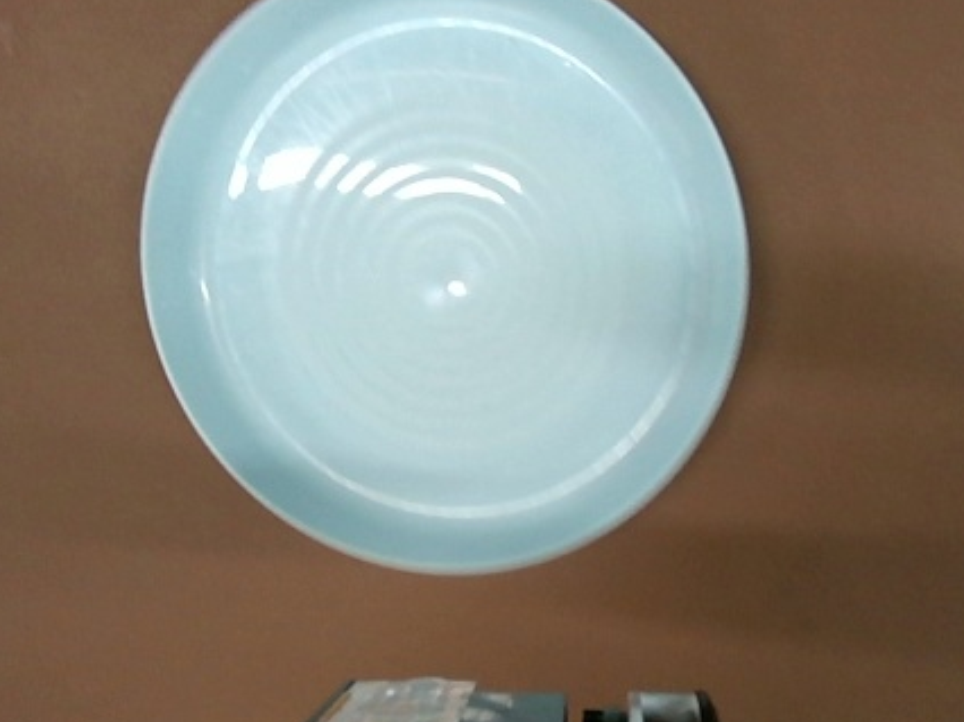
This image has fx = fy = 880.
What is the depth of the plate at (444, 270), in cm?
26.8
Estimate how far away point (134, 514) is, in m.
0.308
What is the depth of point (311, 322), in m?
0.281
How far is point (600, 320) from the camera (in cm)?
27.5
